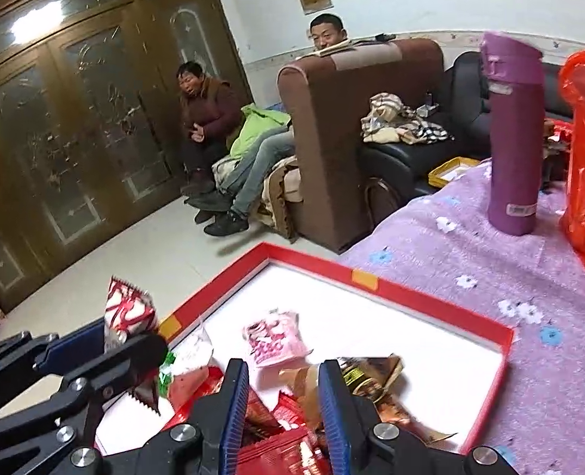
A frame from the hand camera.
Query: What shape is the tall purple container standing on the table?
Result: It is roughly cylindrical.
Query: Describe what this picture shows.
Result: A robot gripper reaches over a red-rimmed white box of wrapped items on a table with a floral cloth, while two people sit in the room behind it.
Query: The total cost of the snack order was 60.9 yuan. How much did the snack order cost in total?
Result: The snack order cost 60.9 yuan.
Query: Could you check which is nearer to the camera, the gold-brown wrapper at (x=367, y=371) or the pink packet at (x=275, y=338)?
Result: the gold-brown wrapper
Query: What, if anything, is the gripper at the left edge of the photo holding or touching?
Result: A small red-and-white wrapped packet.
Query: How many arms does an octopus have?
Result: An octopus has eight arms.
